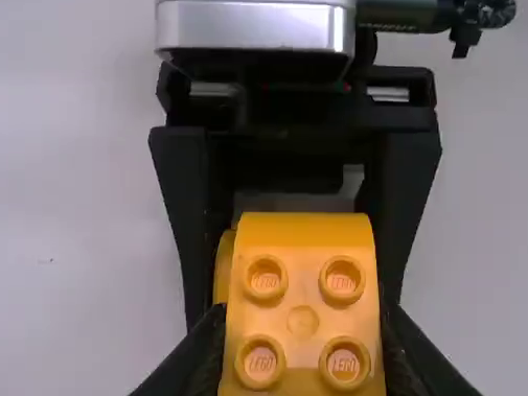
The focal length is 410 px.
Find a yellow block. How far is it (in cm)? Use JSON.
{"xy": [303, 358], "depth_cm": 8.2}
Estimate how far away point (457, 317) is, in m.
0.165
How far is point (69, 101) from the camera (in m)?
0.238
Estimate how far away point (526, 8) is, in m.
0.324
